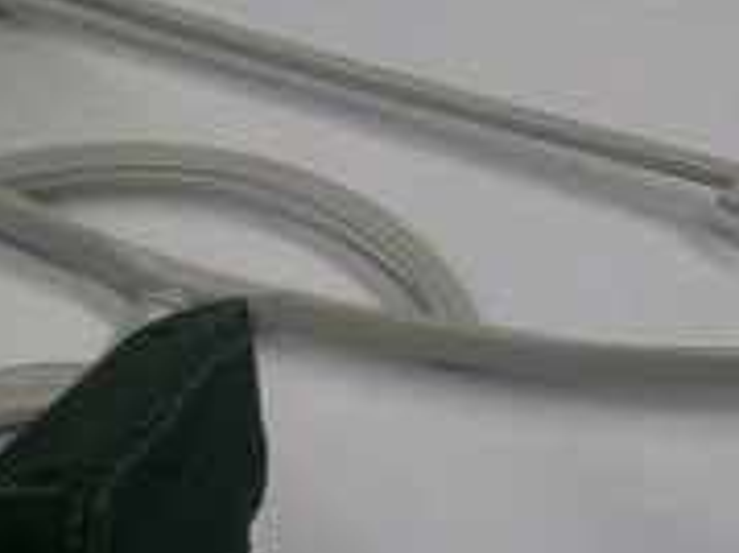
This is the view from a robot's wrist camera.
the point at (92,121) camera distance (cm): 24.8
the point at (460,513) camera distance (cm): 17.0
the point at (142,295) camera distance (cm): 20.1
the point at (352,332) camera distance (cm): 20.0
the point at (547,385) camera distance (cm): 19.6
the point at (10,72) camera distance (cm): 26.0
